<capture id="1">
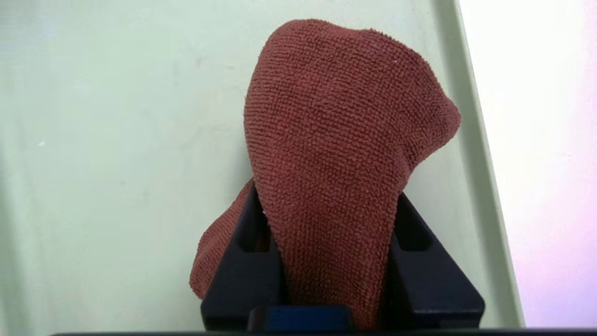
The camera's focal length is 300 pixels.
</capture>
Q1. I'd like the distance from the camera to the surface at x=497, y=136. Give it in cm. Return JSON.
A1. {"result_cm": 16.2}

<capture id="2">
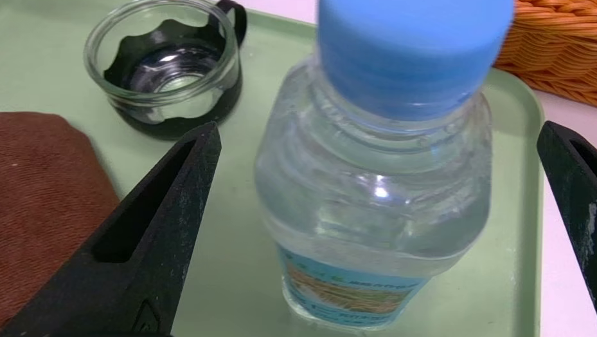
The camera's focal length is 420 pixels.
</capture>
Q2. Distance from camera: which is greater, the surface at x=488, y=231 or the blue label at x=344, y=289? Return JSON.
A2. {"result": "surface at x=488, y=231"}

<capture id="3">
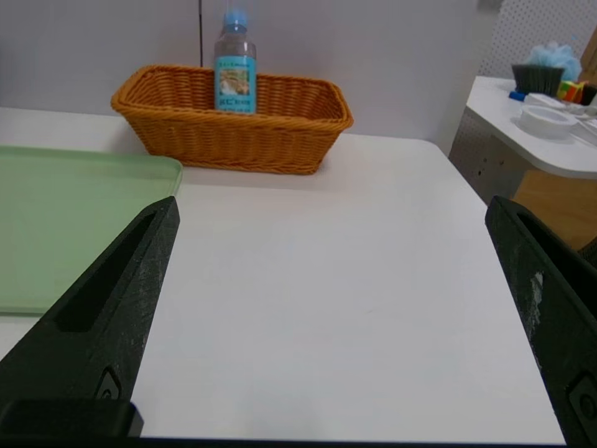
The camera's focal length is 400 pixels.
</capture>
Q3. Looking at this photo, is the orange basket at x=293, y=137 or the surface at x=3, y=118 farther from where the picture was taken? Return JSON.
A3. {"result": "surface at x=3, y=118"}

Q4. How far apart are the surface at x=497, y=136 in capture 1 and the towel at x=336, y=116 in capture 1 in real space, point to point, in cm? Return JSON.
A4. {"result_cm": 12.8}

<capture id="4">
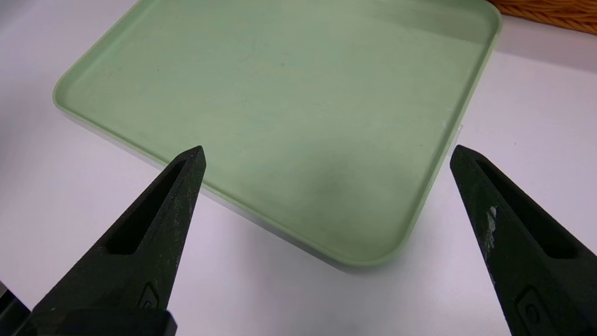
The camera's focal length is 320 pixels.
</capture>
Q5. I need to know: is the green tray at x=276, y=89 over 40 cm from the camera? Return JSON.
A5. {"result": false}

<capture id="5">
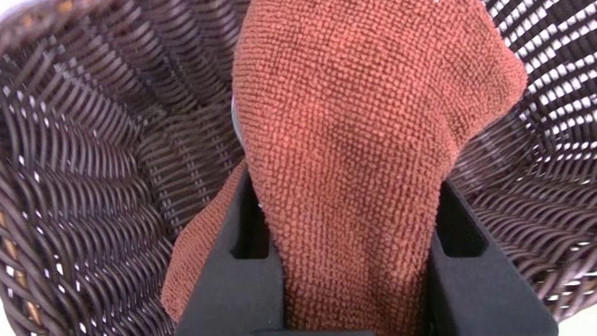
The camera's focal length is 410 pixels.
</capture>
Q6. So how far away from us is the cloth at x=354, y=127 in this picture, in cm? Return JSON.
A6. {"result_cm": 7.8}

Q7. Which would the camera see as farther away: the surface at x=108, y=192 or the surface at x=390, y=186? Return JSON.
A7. {"result": "surface at x=108, y=192"}

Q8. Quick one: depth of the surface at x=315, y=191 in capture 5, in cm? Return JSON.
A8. {"result_cm": 8.0}

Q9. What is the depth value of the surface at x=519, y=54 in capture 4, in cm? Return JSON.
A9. {"result_cm": 27.2}

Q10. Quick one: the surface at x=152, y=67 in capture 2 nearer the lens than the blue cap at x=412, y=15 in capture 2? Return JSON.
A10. {"result": false}

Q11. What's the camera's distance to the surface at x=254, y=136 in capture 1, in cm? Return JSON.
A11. {"result_cm": 8.7}

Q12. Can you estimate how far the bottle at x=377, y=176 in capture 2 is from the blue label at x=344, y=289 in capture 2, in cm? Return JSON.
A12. {"result_cm": 5.2}

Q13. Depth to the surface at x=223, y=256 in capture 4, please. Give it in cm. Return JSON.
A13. {"result_cm": 23.7}

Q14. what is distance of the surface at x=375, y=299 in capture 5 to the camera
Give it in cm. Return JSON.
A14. {"result_cm": 8.4}

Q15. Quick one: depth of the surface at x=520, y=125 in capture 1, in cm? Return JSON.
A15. {"result_cm": 16.1}

